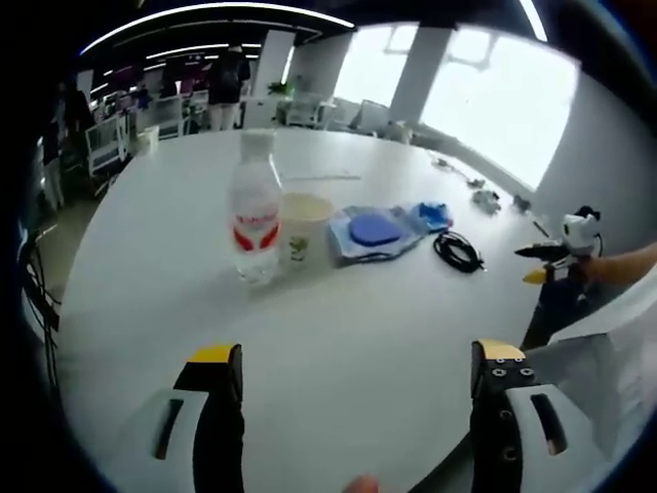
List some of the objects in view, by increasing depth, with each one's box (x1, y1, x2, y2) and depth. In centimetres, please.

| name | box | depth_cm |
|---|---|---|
| clear plastic water bottle | [229, 129, 282, 285] | 16.9 |
| paper cup | [280, 193, 334, 269] | 24.6 |
| blue plastic wrapper | [328, 202, 451, 265] | 43.5 |
| coiled black cable | [433, 231, 485, 273] | 44.3 |
| green potted plant | [268, 82, 294, 97] | 256.1 |
| white chair | [284, 94, 324, 127] | 265.9 |

